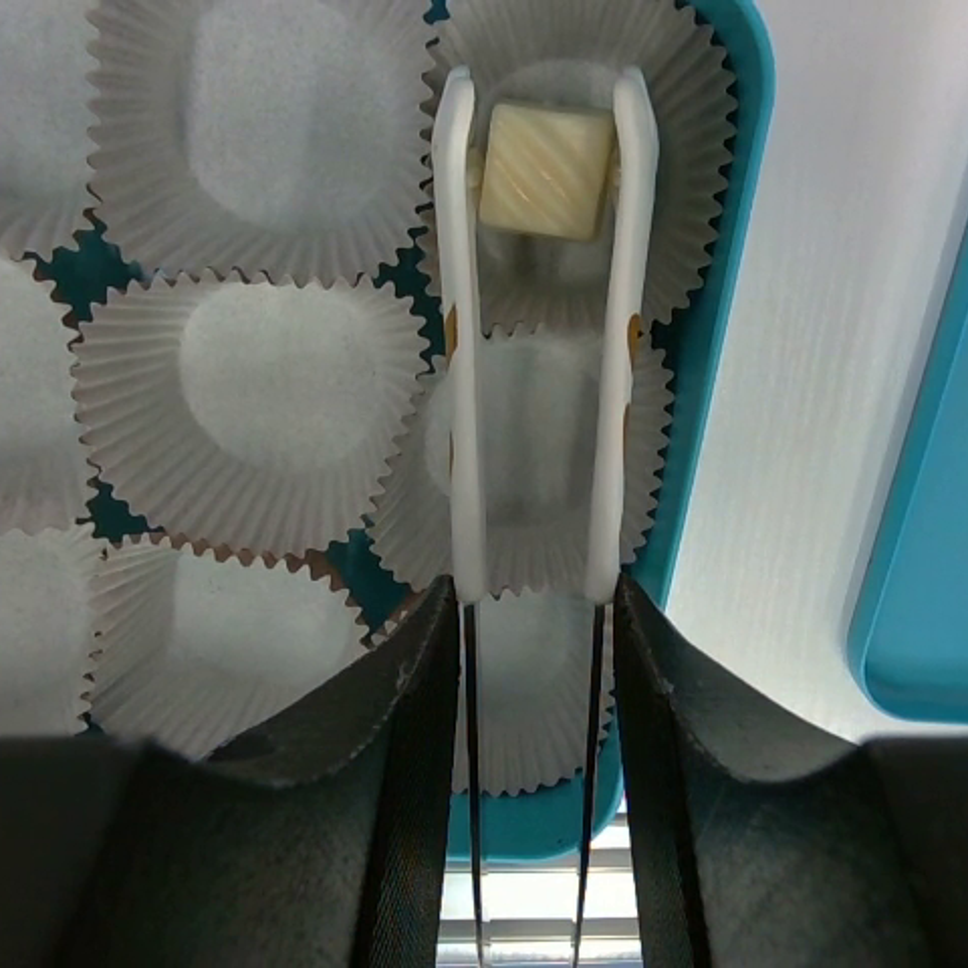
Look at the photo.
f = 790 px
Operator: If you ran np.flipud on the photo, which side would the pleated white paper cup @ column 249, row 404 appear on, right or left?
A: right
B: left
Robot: B
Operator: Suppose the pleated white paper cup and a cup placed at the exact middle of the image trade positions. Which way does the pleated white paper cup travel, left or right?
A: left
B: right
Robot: B
